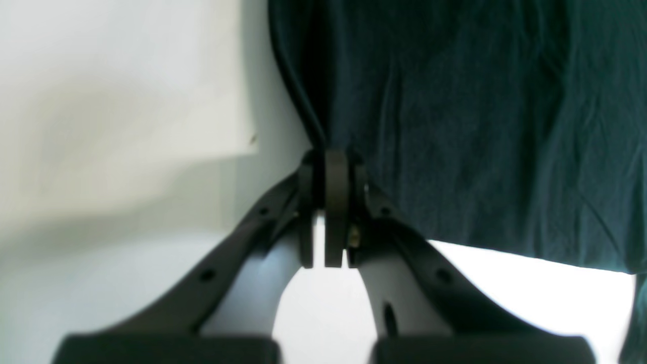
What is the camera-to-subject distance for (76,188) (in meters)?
0.105

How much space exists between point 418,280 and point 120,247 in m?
0.115

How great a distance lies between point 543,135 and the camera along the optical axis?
0.187 meters

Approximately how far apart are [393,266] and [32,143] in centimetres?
13.6

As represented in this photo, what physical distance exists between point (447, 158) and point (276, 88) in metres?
0.105

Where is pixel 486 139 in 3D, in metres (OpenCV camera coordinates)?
(0.100, -0.029, 0.174)

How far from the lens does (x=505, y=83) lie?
7.06 inches

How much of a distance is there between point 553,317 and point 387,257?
0.729 feet

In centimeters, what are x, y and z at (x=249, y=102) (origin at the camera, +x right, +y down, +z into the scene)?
(-3.8, -4.0, 13.1)

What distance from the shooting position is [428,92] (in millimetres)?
160

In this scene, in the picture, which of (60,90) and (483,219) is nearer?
(60,90)

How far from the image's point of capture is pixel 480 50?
17.2 cm

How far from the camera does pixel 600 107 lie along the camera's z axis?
8.19 inches

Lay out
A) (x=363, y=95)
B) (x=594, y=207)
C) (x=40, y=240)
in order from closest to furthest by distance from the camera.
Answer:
1. (x=40, y=240)
2. (x=363, y=95)
3. (x=594, y=207)

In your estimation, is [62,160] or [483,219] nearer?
[62,160]

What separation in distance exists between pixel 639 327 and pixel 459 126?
27.4 cm

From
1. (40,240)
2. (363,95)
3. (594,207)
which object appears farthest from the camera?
(594,207)

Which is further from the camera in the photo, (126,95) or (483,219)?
(483,219)

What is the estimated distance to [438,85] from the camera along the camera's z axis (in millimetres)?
163

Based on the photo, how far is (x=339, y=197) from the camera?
0.308 ft

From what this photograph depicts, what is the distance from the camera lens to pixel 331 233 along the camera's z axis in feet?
0.317

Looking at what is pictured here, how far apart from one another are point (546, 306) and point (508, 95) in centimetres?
16.2

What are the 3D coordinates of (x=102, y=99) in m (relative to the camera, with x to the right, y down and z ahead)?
(-0.091, -0.034, 0.109)
